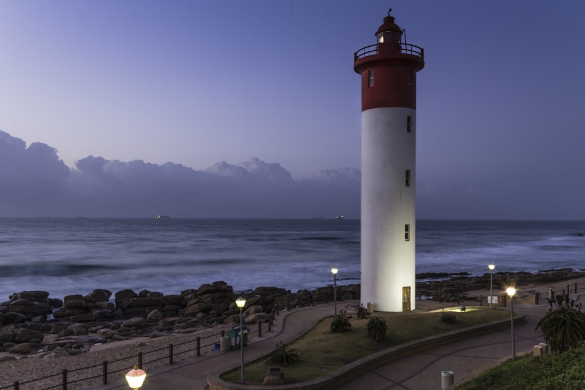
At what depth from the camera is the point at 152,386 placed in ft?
46.0

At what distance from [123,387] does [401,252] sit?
1507cm

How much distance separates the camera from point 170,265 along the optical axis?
71.0 meters

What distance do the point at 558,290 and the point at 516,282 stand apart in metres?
12.4

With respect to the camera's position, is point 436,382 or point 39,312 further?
point 39,312

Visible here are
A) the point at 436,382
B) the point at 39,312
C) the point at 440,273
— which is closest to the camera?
the point at 436,382

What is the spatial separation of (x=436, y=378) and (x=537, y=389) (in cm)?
526

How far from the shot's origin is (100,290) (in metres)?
39.8

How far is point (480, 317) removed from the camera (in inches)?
844

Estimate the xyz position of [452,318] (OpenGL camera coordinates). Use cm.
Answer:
(705, -544, -2003)

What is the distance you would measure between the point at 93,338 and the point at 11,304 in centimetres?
1366

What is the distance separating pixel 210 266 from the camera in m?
70.9

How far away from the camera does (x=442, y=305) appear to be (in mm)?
28047

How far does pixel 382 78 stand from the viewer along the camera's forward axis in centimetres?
2405

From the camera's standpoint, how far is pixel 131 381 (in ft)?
27.6

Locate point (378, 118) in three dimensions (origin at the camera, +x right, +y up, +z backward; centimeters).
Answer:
(453, 402, -2400)

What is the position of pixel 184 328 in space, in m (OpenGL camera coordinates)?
(-6.83, -8.47, -28.75)

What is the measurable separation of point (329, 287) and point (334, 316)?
2152 cm

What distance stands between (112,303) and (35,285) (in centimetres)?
2092

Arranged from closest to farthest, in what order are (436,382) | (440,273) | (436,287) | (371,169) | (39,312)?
(436,382)
(371,169)
(39,312)
(436,287)
(440,273)

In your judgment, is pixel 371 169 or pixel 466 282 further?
pixel 466 282

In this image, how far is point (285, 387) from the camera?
12.6 metres

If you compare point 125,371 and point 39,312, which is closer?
point 125,371
